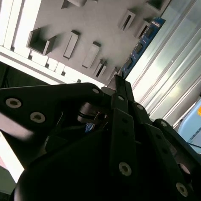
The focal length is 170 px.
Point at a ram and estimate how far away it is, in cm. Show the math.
Pixel: (142, 43)
Edge pixels: (121, 74), (160, 18)
Apparent size = √((160 − 121)² + (74 − 18)²) = 68 px
Real size ≈ 6.4 cm
Distance = focal length × real size ÷ apparent size = 170 × 6.4 ÷ 68 = 16.0 cm
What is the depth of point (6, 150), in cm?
7.2
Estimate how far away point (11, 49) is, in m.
0.366
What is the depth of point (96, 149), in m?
0.078
